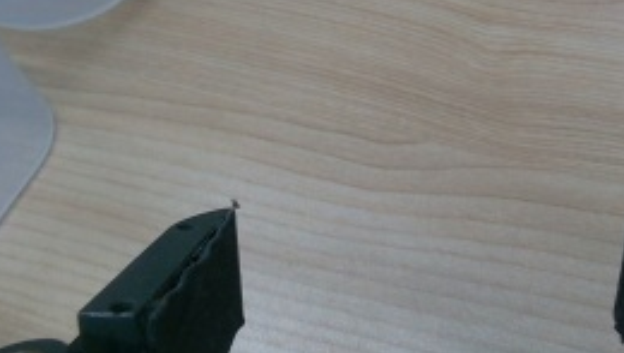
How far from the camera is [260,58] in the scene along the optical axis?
204mm

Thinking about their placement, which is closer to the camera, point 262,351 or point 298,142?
point 262,351

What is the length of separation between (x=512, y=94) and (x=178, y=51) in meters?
0.13

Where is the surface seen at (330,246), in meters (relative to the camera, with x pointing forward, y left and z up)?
(0.157, -0.006, -0.021)

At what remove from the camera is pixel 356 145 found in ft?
0.58

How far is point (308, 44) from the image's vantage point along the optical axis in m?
0.20

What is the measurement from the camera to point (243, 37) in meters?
0.21

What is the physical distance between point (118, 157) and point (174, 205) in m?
0.03

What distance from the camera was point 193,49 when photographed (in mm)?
211

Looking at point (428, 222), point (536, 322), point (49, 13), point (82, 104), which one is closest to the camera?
point (536, 322)

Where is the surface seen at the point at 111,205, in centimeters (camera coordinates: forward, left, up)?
(17.7, 6.3, -1.0)

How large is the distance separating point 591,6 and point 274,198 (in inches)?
5.75

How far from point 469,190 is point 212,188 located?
0.08 meters

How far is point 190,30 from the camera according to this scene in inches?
8.54

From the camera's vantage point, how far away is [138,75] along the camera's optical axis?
207 mm

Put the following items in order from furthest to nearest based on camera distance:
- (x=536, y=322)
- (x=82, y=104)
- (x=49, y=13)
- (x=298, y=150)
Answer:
(x=49, y=13)
(x=82, y=104)
(x=298, y=150)
(x=536, y=322)

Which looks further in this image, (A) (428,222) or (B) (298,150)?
(B) (298,150)

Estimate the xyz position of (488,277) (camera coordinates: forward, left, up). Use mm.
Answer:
(144, -51, -29)

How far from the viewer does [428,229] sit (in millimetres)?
155

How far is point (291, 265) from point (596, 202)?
3.77 inches

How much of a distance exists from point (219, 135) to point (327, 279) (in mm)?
66

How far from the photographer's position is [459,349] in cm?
13.5

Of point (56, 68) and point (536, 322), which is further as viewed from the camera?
point (56, 68)
